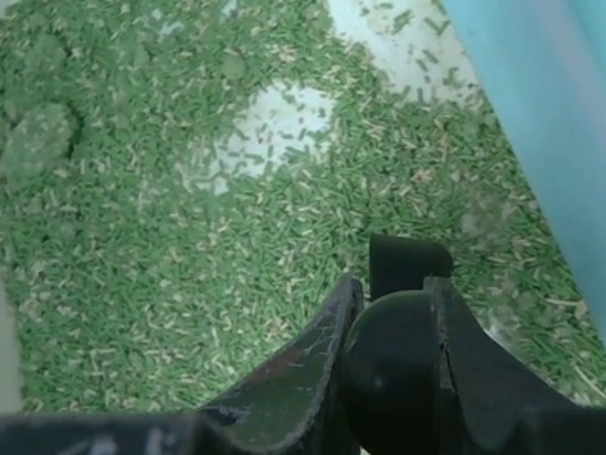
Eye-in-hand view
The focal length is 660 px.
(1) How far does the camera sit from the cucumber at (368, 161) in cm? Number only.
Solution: Cucumber not found
(2) Which one's further back, the rounded handle or the point at (556, 49)?
Solution: point at (556, 49)
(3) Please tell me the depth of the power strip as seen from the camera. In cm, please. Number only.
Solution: Not visible
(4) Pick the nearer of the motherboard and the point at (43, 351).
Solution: Motherboard not found
(5) Where in the image do you see the litter, and how far from the camera (in cm)?
Solution: (185, 208), 35.0 centimeters
